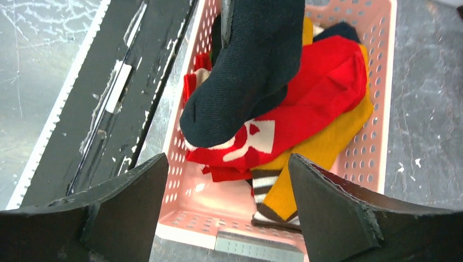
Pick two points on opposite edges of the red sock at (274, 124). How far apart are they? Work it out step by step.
Physical span: about 19.5 cm
Edge pixels: (227, 166), (360, 49)
Apparent span = sqrt((360 - 227)^2 + (166 - 49)^2) = 177 px
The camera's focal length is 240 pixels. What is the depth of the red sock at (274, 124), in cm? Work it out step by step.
Distance from the camera = focal length * physical span / apparent span = 240 * 19.5 / 177 = 26.4 cm
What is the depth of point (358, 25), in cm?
29.6
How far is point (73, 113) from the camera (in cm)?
31.4
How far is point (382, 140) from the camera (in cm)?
22.6
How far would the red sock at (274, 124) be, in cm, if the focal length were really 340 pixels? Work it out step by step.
Distance from the camera = focal length * physical span / apparent span = 340 * 19.5 / 177 = 37.5 cm
